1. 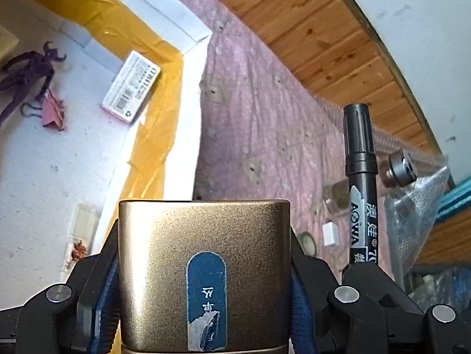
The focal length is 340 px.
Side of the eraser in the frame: left.
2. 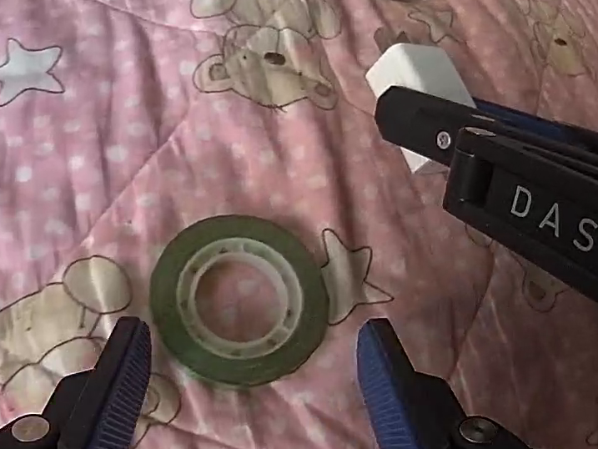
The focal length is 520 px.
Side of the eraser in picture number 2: right.
